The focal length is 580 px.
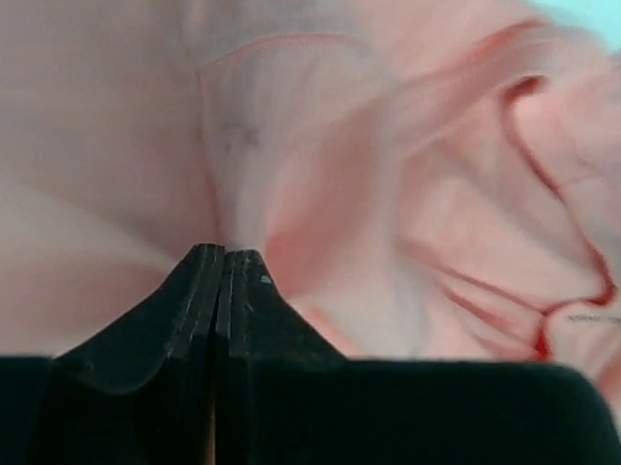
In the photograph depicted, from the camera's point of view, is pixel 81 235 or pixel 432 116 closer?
pixel 81 235

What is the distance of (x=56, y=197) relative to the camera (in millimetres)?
203

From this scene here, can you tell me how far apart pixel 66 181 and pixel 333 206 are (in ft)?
0.344

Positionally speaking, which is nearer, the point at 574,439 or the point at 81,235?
the point at 574,439

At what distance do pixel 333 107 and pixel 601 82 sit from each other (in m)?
0.148

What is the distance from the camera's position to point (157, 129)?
211mm

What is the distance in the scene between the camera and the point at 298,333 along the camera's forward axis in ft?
0.292

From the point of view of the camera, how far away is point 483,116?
27.1 cm

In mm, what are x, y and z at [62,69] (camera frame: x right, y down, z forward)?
(-86, -56, 188)

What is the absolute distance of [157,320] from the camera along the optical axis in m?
0.092

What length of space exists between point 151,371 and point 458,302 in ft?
0.859

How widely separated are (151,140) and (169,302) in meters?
0.126

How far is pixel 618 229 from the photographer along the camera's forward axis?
32.9cm

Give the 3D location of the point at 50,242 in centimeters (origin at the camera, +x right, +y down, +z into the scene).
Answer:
(-9.8, 0.4, 20.7)

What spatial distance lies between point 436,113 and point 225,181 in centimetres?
10.0

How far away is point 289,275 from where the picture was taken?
0.223 metres

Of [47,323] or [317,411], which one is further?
[47,323]

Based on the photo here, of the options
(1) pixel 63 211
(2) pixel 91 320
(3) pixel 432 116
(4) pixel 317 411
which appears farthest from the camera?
(3) pixel 432 116

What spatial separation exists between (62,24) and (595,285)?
30.2 cm

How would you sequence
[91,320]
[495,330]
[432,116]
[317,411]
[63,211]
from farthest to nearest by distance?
[495,330] → [432,116] → [91,320] → [63,211] → [317,411]

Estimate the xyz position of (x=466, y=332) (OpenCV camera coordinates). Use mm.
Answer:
(81, 52, 317)

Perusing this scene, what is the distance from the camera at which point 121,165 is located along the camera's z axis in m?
0.209

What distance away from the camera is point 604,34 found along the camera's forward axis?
0.283 m
